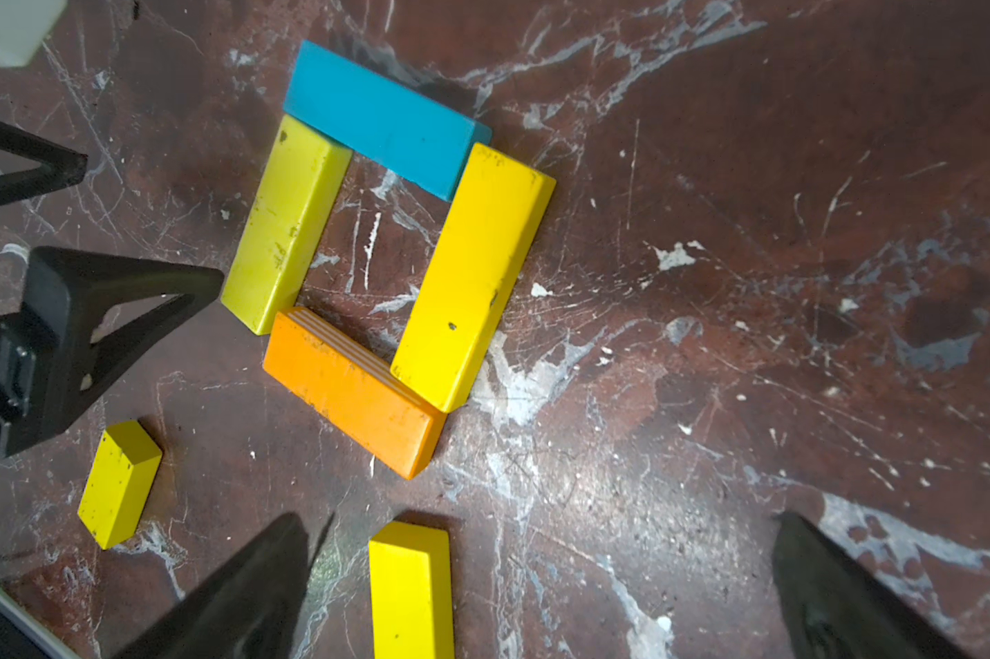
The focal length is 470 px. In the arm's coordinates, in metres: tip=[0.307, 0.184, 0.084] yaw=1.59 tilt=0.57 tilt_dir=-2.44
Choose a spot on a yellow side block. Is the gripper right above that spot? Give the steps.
Yellow side block: at (310, 162)
Where the gripper would land: (619, 413)
Offset right in the image ≈ -0.128 m
Offset up in the image ≈ 0.086 m
Image right, in the arm's axes = (cos(yaw), sin(yaw)) = (cos(1.59), sin(1.59)) = (-0.019, 1.000)
Image up, in the arm's axes = (-sin(yaw), cos(yaw)) = (-1.000, -0.019)
Move = offset right · image right + offset up · image up = -0.128 · (-0.019, 1.000) + 0.086 · (-1.000, -0.019) = (-0.084, -0.130) m
New position = tip + move = (0.307, 0.184) + (-0.084, -0.130) = (0.223, 0.054) m
Length of the move = √((-0.084)² + (-0.130)²) = 0.155 m
Lined up (within 0.02 m)? 0.155 ≥ 0.02, so no
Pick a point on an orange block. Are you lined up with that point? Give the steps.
Orange block: at (319, 363)
Where the gripper would land: (619, 413)
Offset right in the image ≈ -0.125 m
Offset up in the image ≈ 0.007 m
Image right, in the arm's axes = (cos(yaw), sin(yaw)) = (cos(1.59), sin(1.59)) = (-0.019, 1.000)
Image up, in the arm's axes = (-sin(yaw), cos(yaw)) = (-1.000, -0.019)
Move = offset right · image right + offset up · image up = -0.125 · (-0.019, 1.000) + 0.007 · (-1.000, -0.019) = (-0.005, -0.125) m
New position = tip + move = (0.307, 0.184) + (-0.005, -0.125) = (0.302, 0.059) m
Length of the move = √((-0.005)² + (-0.125)²) = 0.125 m
Lined up (within 0.02 m)? 0.125 ≥ 0.02, so no
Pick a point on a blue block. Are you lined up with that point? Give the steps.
Blue block: at (415, 136)
Where the gripper would land: (619, 413)
Offset right in the image ≈ -0.075 m
Offset up in the image ≈ 0.093 m
Image right, in the arm's axes = (cos(yaw), sin(yaw)) = (cos(1.59), sin(1.59)) = (-0.019, 1.000)
Image up, in the arm's axes = (-sin(yaw), cos(yaw)) = (-1.000, -0.019)
Move = offset right · image right + offset up · image up = -0.075 · (-0.019, 1.000) + 0.093 · (-1.000, -0.019) = (-0.092, -0.077) m
New position = tip + move = (0.307, 0.184) + (-0.092, -0.077) = (0.215, 0.107) m
Length of the move = √((-0.092)² + (-0.077)²) = 0.120 m
Lined up (within 0.02 m)? 0.120 ≥ 0.02, so no
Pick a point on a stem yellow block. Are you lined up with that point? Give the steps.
Stem yellow block: at (406, 550)
Where the gripper would land: (619, 413)
Offset right in the image ≈ -0.081 m
Offset up in the image ≈ -0.058 m
Image right, in the arm's axes = (cos(yaw), sin(yaw)) = (cos(1.59), sin(1.59)) = (-0.019, 1.000)
Image up, in the arm's axes = (-sin(yaw), cos(yaw)) = (-1.000, -0.019)
Move = offset right · image right + offset up · image up = -0.081 · (-0.019, 1.000) + (-0.058) · (-1.000, -0.019) = (0.060, -0.080) m
New position = tip + move = (0.307, 0.184) + (0.060, -0.080) = (0.367, 0.104) m
Length of the move = √(0.060² + (-0.080)²) = 0.100 m
Lined up (within 0.02 m)? 0.100 ≥ 0.02, so no
